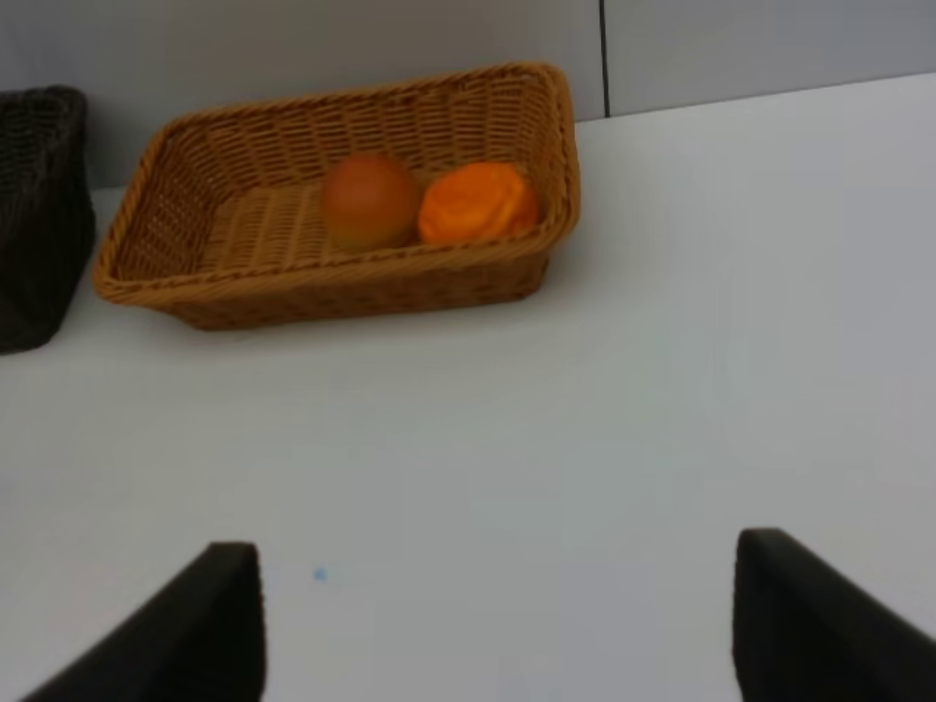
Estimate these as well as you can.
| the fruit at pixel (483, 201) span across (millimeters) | 69 |
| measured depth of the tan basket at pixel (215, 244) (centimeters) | 62.5 |
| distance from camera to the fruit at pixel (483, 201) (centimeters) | 51.5 |
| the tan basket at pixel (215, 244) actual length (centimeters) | 28.7 |
